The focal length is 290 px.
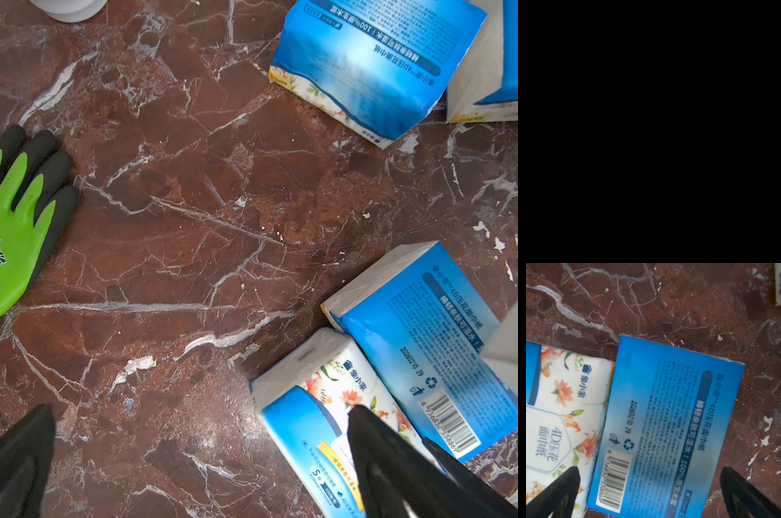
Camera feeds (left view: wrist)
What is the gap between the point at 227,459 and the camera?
0.284 metres

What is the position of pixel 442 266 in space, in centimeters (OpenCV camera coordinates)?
(12.8, 0.5, 24.1)

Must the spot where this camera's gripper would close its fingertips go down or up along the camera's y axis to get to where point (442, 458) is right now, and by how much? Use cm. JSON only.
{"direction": "down", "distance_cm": 6.2}

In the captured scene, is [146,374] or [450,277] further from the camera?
[146,374]

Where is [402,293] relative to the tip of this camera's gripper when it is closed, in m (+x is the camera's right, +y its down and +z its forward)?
(0.119, -0.027, 0.142)

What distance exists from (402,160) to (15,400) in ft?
1.475

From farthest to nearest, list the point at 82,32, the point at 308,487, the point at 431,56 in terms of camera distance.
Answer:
the point at 82,32, the point at 431,56, the point at 308,487

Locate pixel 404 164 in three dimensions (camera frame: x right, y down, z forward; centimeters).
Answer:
(13.8, -8.7, 31.9)

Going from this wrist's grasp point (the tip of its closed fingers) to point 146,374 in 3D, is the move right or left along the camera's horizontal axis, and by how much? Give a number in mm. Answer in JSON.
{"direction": "left", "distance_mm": 94}

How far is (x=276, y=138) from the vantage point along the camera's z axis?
0.301 metres

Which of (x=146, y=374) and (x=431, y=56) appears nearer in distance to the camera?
(x=431, y=56)

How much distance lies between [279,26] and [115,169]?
21.6 centimetres

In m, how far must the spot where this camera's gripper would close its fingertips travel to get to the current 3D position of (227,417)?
0.215

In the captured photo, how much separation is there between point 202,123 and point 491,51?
24.0cm

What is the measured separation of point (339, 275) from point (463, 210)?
5.22 inches

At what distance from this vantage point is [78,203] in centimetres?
26.8

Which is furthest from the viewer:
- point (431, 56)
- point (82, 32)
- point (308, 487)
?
point (82, 32)

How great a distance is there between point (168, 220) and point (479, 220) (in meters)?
0.304

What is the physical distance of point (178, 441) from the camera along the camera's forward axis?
0.277 m

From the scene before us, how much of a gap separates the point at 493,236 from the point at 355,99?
0.613 ft

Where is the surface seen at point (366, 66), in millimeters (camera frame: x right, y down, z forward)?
(78, -137, 241)

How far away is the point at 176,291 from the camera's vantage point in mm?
281

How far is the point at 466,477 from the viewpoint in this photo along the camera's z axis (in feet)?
0.598

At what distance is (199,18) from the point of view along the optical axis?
29.3cm

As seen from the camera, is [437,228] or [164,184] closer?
[164,184]

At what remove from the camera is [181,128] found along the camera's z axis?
28.7cm

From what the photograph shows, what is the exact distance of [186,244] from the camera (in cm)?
28.4
